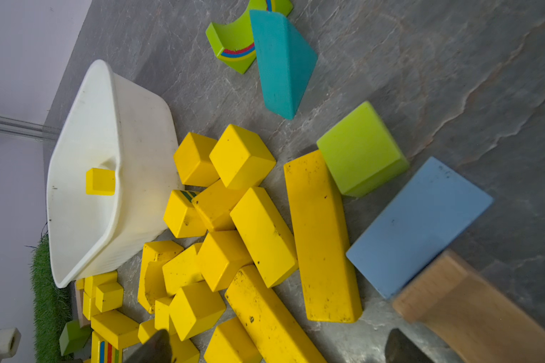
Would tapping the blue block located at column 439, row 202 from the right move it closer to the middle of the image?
Yes
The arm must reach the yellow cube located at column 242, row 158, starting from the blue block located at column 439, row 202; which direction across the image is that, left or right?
Left
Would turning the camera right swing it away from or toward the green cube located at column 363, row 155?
Toward
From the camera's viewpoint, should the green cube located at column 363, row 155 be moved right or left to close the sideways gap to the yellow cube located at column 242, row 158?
Left
